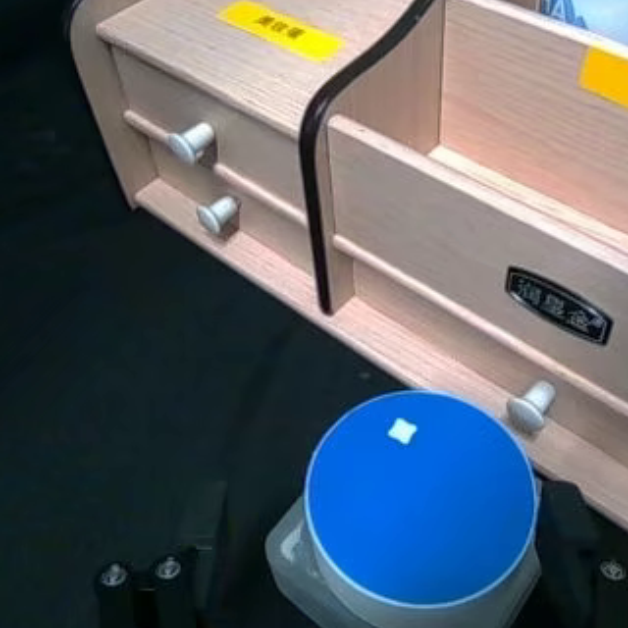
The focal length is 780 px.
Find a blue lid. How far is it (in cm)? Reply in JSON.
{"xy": [420, 491], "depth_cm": 17.9}
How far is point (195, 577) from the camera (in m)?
0.137
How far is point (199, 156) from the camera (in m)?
0.268
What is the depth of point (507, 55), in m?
0.232
